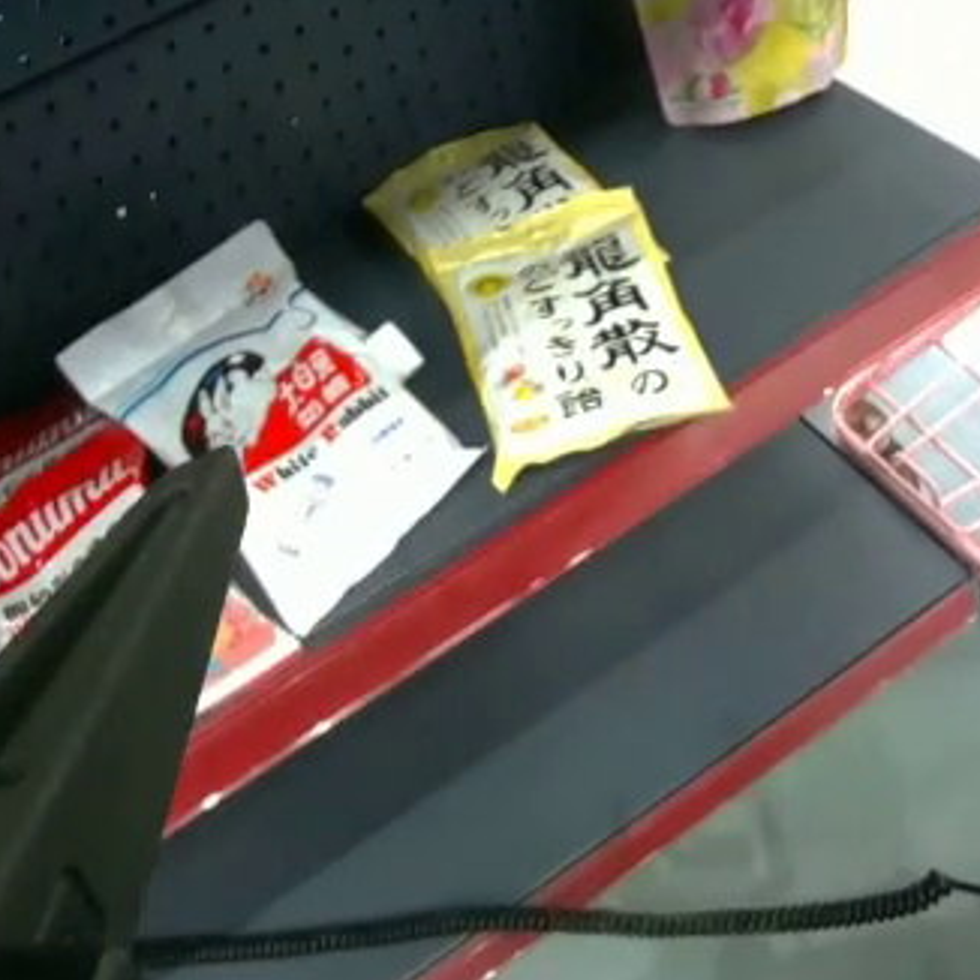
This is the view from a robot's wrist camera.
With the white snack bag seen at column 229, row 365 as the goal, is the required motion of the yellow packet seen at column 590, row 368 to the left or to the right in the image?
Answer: left
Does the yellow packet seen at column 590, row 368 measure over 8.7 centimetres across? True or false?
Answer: true
